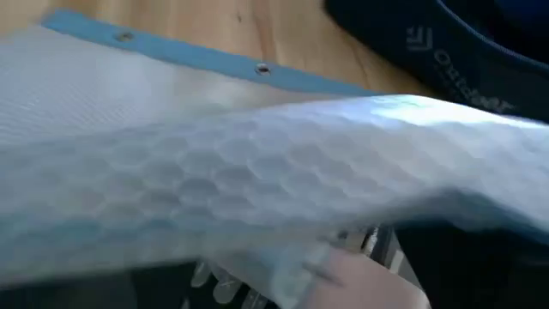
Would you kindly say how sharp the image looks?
Blurry, especially in the foreground.
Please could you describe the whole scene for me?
A translucent, bubble-textured sheet crosses the middle of the view, with light shining off part of it. Behind it are a wooden surface, a pale sheet with a blue border and metal eyelets, and a dark item with light lettering at the upper right. Some dark, pale and pinkish shapes at the bottom are too blurred to make out clearly.
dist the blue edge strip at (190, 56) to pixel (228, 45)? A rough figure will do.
I get 4 centimeters.
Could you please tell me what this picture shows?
A blurry sheet of bubble wrap stretches across the view above a wooden surface, with a pale mesh-like material edged in blue and a dark item nearby.
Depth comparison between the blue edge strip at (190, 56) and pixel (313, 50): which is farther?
pixel (313, 50)
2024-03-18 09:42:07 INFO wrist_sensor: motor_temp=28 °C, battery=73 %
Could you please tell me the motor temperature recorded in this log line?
The recorded motor temperature is 28 °C.
